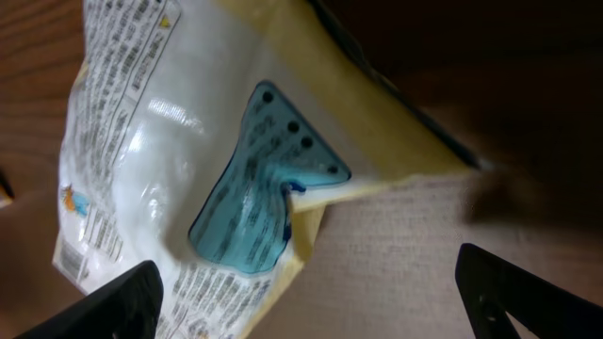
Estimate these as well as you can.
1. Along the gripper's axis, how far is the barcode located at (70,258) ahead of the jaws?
About 2.0 inches
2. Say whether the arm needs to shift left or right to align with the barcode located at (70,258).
Left
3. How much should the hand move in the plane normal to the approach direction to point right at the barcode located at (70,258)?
Left 4.7 inches / down 1.4 inches
